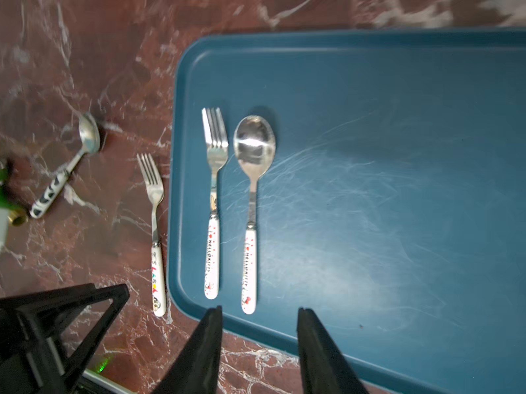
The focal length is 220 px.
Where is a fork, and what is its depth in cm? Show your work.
Location: (153, 179)
Opposite edges: (148, 154), (165, 312)
Span in pixels = √((165 − 148)² + (312 − 154)²) = 159 px
Physical span ≈ 17.5 cm
Distance from the camera = focal length × physical span / span in pixels = 220 × 17.5 / 159 = 24.2 cm
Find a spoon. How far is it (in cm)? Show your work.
Location: (253, 140)
Opposite edges: (254, 115), (254, 310)
Span in pixels = 310 − 115 = 195 px
Physical span ≈ 17.2 cm
Distance from the camera = focal length × physical span / span in pixels = 220 × 17.2 / 195 = 19.4 cm
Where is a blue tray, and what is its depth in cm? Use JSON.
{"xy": [418, 219], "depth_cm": 17.6}
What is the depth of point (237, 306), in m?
0.238
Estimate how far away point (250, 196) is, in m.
0.210
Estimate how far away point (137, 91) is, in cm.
24.5
